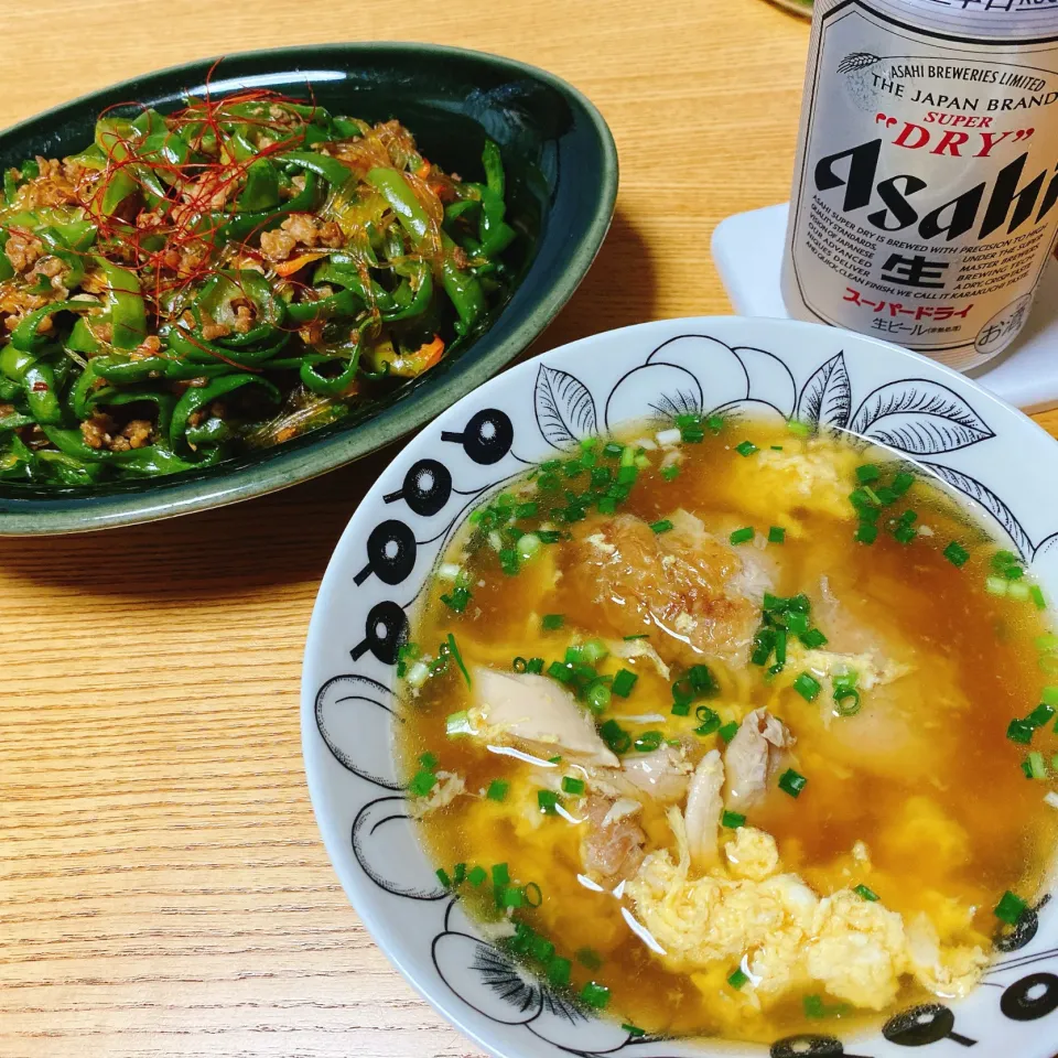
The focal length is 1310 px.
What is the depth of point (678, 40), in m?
0.463
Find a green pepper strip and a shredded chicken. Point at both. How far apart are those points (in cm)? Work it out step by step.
Green pepper strip: at (218, 352), depth ≈ 34.5 cm
Shredded chicken: at (535, 716), depth ≈ 29.6 cm
Gap in the image plane ≈ 12.2 cm
Depth gap = 34.5 − 29.6 = 4.9 cm
Distance = √(gap in the image plane² + depth gap²) = √(12.2² + 4.9²) = 13.1 cm
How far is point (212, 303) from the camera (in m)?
0.356
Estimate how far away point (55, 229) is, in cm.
36.3
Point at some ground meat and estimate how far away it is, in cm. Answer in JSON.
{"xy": [116, 435], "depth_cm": 35.4}
